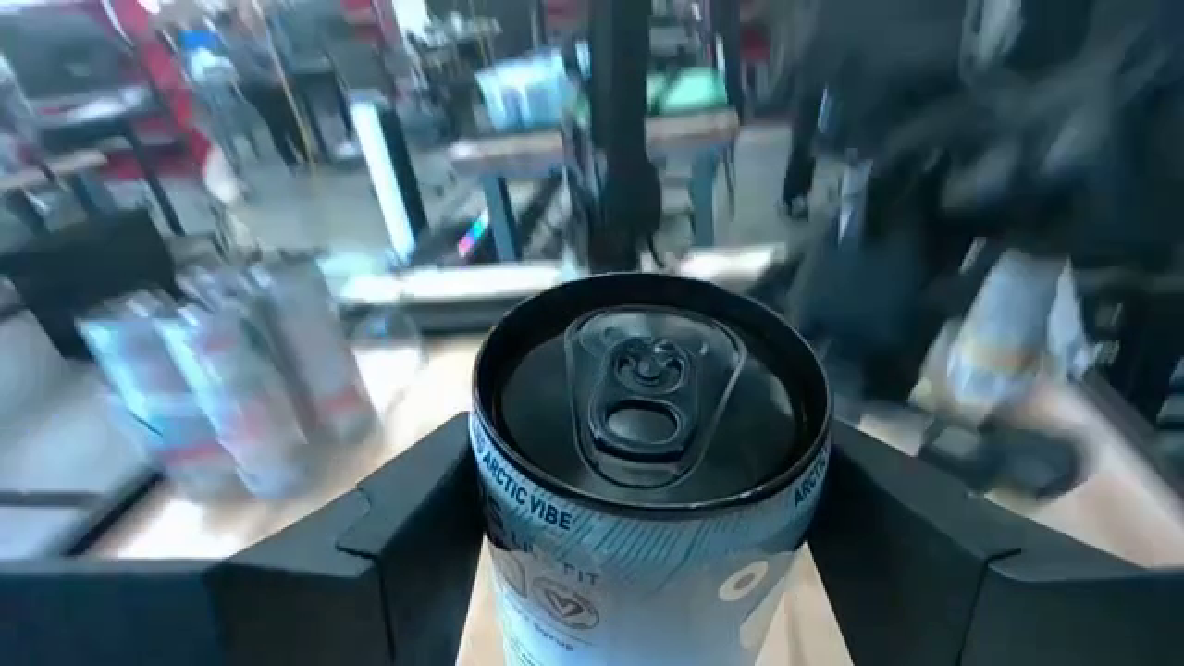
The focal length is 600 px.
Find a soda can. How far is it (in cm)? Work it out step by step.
Pixel: (224, 361)
Edges: (194, 306), (295, 491)
Span in the image = sqrt((295 - 194)^2 + (491 - 306)^2) = 211 px
Real span ≈ 15.9 cm
Distance = focal length * real span / span in the image = 600 * 15.9 / 211 = 45.2 cm
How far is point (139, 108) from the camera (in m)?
3.543
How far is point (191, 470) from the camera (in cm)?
46.5
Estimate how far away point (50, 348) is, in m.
3.150
